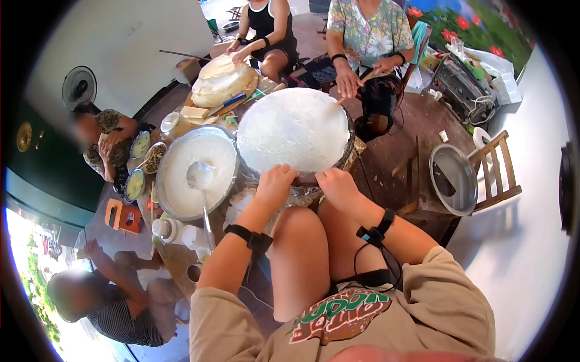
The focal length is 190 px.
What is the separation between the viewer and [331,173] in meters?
0.402

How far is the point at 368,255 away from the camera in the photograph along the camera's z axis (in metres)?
0.480

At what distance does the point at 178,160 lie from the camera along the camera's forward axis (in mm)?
663

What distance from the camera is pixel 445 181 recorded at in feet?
1.973

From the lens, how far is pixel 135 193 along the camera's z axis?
2.221ft

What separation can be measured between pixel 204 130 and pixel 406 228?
0.747 meters

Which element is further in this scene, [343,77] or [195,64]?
[195,64]

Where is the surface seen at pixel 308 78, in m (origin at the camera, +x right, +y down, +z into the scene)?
(0.089, -0.575, 0.840)

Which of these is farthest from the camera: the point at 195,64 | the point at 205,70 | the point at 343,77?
the point at 195,64

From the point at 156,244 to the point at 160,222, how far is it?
0.307m

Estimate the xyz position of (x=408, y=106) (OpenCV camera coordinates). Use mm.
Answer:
(1000, -706, 1244)

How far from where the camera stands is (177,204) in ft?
1.972

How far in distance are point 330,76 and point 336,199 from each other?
78.4 cm

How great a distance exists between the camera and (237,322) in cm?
22.5

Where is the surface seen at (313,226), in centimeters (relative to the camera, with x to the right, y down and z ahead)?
(4.9, 8.4, 41.1)

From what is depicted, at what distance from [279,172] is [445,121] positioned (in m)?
1.652

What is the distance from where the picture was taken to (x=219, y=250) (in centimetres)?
31.1

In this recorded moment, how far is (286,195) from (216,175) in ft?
1.092

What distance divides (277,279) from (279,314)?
11.4 centimetres

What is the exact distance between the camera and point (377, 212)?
357 mm

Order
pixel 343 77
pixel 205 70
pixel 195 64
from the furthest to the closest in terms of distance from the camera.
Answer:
pixel 195 64
pixel 205 70
pixel 343 77

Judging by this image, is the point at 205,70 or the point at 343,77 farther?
the point at 205,70
